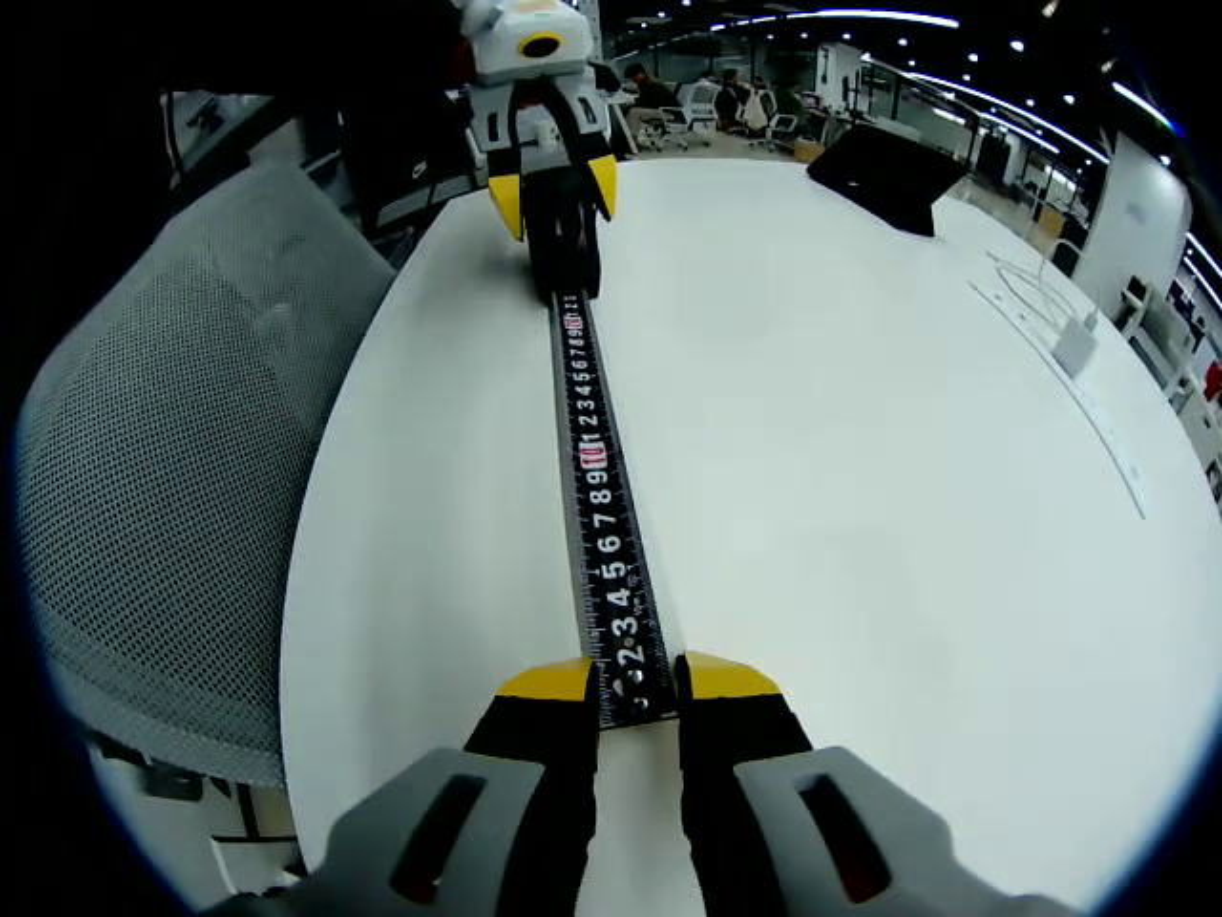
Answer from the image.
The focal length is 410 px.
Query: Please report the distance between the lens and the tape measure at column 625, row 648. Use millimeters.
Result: 122 millimeters
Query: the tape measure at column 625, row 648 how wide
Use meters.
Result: 0.025 meters
